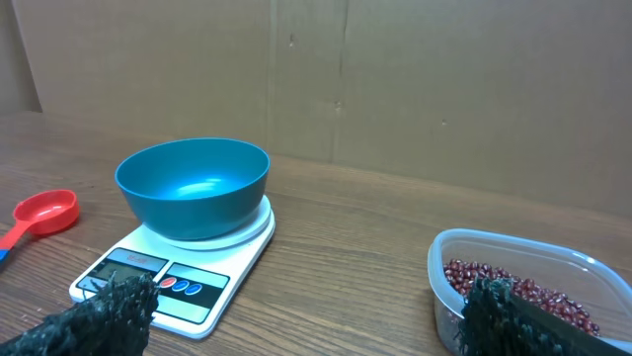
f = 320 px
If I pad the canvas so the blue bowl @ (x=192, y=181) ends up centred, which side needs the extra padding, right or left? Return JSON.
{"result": "left"}
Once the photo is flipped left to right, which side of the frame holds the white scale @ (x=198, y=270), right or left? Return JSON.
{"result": "right"}
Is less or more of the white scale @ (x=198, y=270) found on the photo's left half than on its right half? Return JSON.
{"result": "more"}
